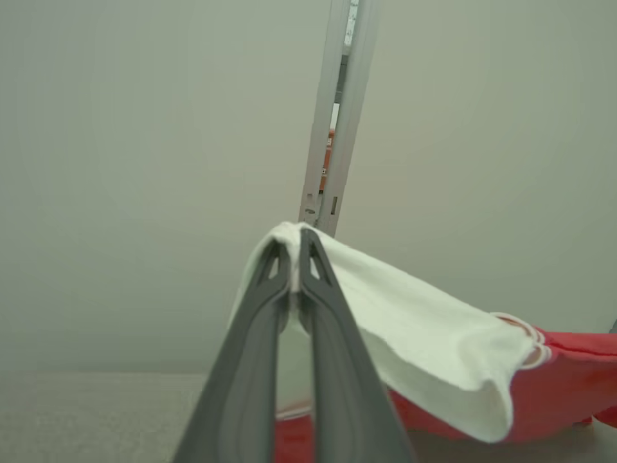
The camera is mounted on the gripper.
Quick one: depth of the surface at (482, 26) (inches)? About 20.4 inches
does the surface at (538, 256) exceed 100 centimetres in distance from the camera No
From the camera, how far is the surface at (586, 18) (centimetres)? About 54.6 centimetres
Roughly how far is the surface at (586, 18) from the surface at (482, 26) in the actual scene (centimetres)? About 20.8 centimetres
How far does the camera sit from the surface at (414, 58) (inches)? About 20.4 inches
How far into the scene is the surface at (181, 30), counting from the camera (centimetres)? About 43.5 centimetres
